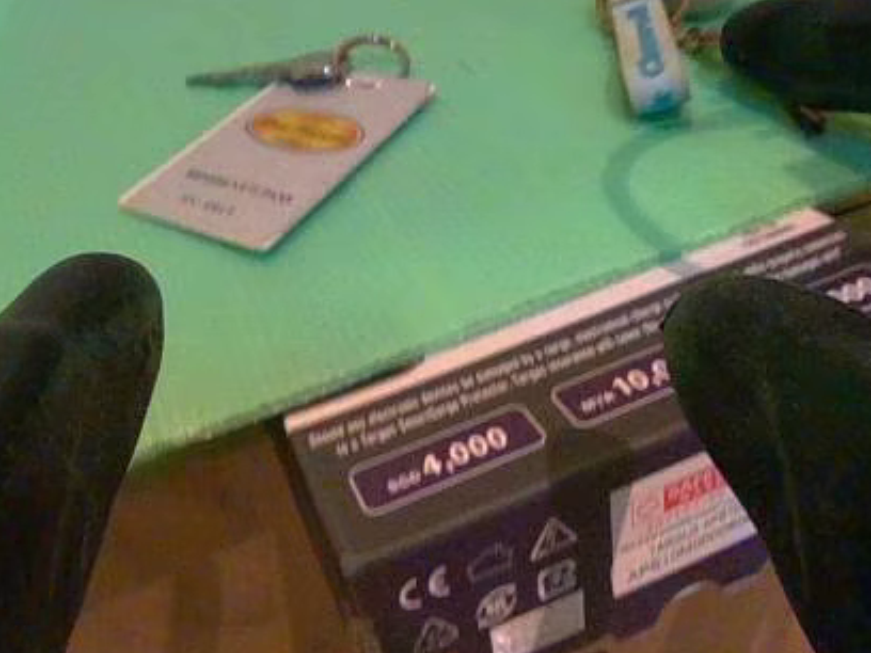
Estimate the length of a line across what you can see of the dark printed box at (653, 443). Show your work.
Real size ≈ 6.4 cm
Endpoints: (594, 293), (710, 584)
Size in the image = √((710 - 594)² + (584 - 293)²) = 313 px
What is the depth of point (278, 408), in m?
0.17
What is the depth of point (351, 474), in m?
0.16
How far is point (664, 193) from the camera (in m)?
0.21
